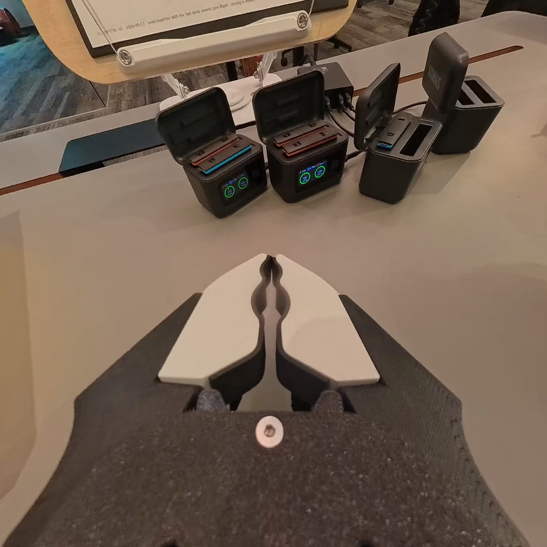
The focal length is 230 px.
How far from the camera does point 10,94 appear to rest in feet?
8.555

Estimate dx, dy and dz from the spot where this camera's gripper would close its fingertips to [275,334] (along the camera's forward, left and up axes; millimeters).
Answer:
(35, -3, -57)

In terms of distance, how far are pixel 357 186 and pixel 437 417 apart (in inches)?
9.83

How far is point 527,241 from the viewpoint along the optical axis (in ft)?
0.657

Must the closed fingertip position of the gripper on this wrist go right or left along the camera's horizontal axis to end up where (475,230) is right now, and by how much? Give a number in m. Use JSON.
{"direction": "right", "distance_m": 0.187}

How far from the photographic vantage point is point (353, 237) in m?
0.222

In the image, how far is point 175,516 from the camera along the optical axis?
0.125 ft

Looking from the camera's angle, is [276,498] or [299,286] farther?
[299,286]

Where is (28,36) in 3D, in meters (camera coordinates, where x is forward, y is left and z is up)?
(4.025, 4.295, 4.165)

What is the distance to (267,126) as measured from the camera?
0.769 feet

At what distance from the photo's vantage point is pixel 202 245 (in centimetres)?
23.6

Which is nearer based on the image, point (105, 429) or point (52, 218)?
point (105, 429)

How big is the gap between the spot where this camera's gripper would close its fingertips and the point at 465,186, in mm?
241

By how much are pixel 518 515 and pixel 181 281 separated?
260 millimetres

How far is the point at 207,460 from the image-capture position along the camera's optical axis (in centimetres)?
4.5

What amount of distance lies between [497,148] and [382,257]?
0.218m

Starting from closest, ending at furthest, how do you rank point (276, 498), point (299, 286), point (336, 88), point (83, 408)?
point (276, 498) → point (299, 286) → point (83, 408) → point (336, 88)

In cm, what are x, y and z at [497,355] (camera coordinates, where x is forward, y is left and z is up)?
(15.6, -15.2, -5.6)

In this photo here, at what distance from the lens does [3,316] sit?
0.213 m

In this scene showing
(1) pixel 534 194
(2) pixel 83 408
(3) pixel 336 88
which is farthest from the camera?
(3) pixel 336 88

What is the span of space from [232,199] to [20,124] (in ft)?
10.671

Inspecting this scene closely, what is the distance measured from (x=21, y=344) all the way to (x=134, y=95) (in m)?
2.979

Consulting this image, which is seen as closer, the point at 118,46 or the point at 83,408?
the point at 83,408

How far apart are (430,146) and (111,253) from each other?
1.073ft

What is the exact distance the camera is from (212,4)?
238 mm

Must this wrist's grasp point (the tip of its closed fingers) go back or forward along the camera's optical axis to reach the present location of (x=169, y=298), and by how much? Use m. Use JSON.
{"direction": "forward", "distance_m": 0.063}

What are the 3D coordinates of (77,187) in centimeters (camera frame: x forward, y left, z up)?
(31.3, 26.7, 11.8)
